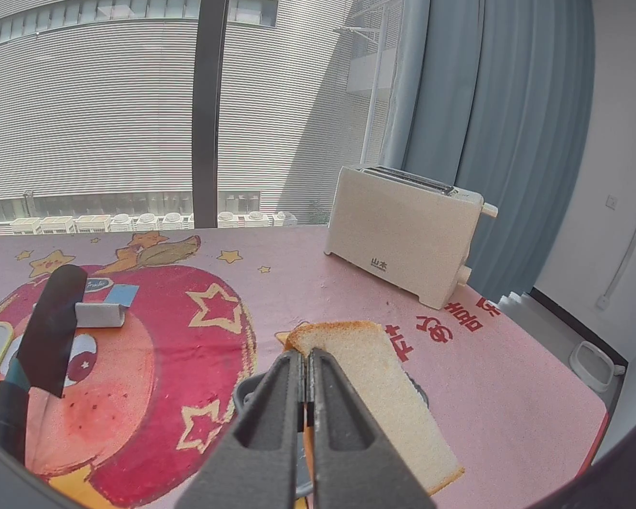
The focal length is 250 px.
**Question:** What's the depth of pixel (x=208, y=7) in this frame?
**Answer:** 43.5 cm

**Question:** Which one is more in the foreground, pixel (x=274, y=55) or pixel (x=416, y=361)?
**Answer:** Pixel (x=416, y=361)

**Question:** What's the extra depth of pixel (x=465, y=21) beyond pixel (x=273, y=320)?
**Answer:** 20.1 cm

